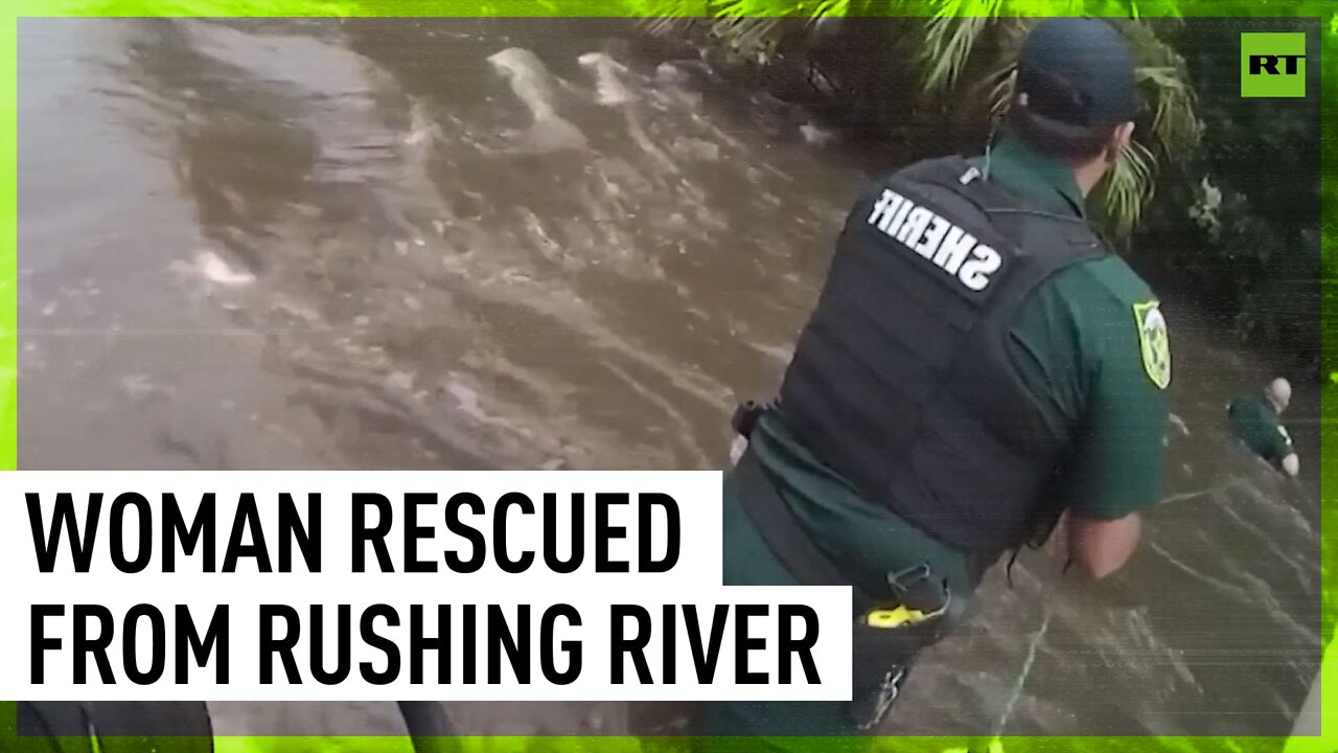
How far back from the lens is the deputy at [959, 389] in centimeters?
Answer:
181
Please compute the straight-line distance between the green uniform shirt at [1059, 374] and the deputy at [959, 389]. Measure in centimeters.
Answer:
13
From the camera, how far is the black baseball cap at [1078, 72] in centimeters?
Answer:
182
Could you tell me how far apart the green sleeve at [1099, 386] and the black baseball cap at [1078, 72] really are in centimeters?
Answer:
44
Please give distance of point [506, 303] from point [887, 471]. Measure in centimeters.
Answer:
60
